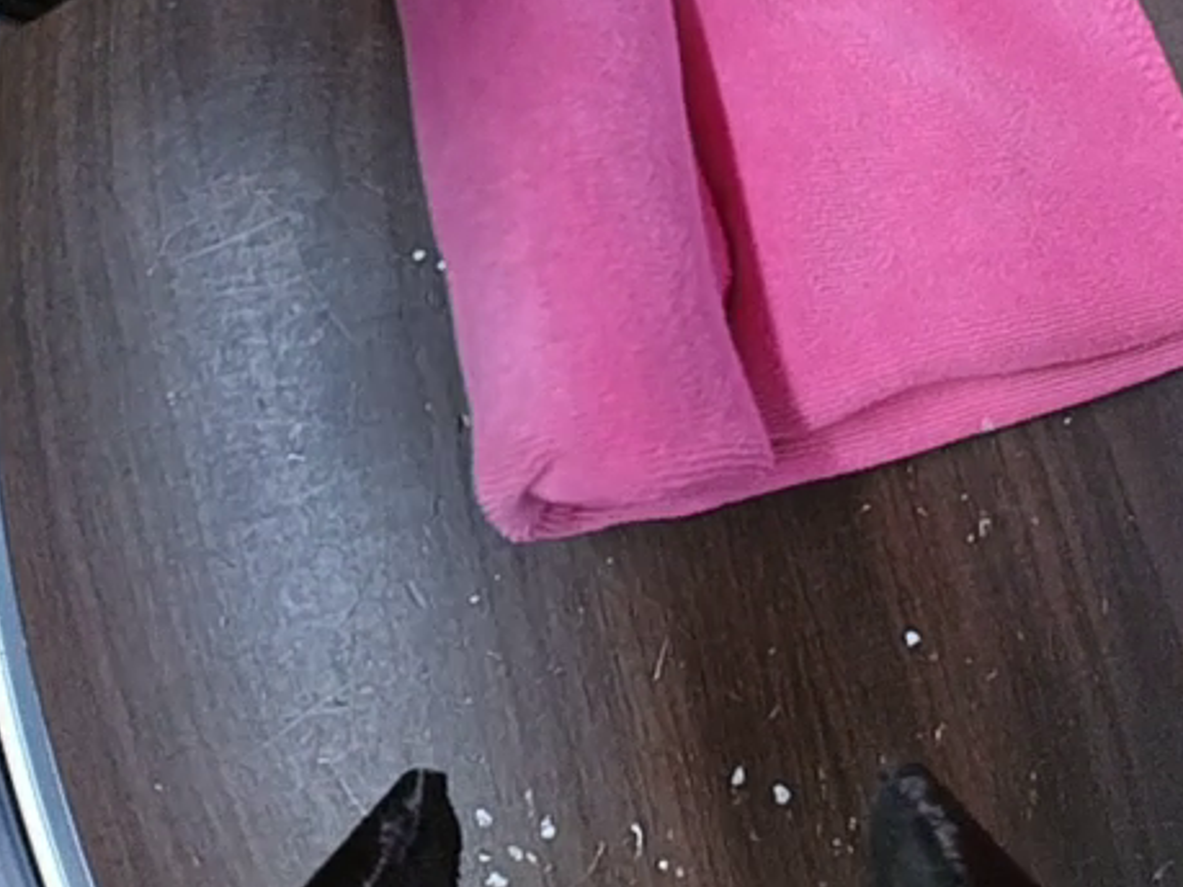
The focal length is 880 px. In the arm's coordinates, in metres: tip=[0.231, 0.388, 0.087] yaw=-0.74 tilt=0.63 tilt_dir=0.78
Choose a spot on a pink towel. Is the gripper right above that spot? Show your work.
Pink towel: pixel (826, 176)
Going straight down, the gripper lands at: (652, 702)
Error right in the picture ≈ 0.035 m
Error up in the picture ≈ 0.101 m
Picture right, in the arm's axes = (cos(yaw), sin(yaw)) = (cos(-0.74), sin(-0.74)) = (0.738, -0.674)
Picture up, in the arm's axes = (-sin(yaw), cos(yaw)) = (0.674, 0.738)
Move = error right · picture right + error up · picture up = 0.035 · (0.738, -0.674) + 0.101 · (0.674, 0.738) = (0.094, 0.051) m
Target = tip + move = (0.231, 0.388) + (0.094, 0.051) = (0.325, 0.439) m
Length of the move = √(0.094² + 0.051²) = 0.107 m
Lined up (within 0.02 m)? 0.107 ≥ 0.02, so no
